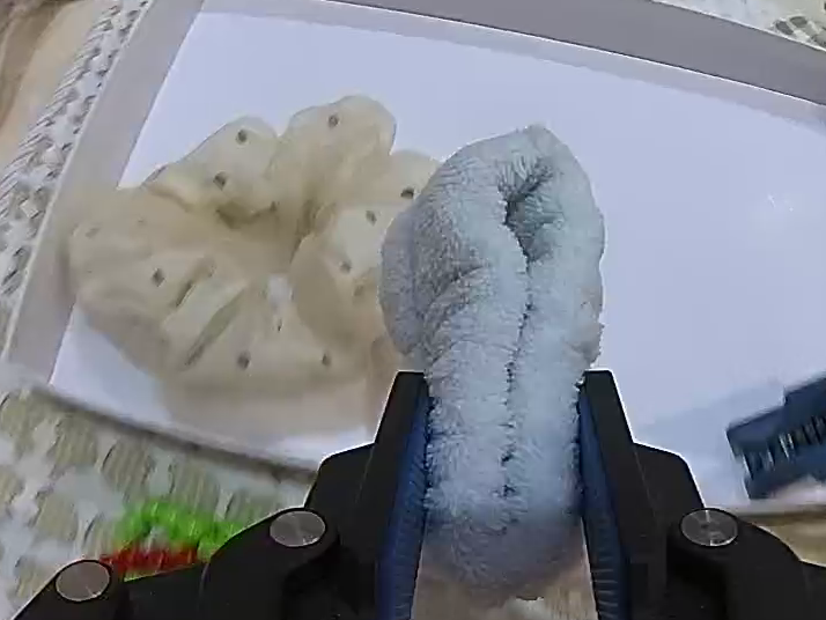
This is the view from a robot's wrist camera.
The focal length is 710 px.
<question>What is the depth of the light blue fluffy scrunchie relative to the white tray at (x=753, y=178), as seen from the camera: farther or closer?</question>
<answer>closer</answer>
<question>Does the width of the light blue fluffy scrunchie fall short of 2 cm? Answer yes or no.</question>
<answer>no</answer>
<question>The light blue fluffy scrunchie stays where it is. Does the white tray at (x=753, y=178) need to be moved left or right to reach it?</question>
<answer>left</answer>
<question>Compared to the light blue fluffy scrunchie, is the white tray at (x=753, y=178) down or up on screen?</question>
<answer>up</answer>
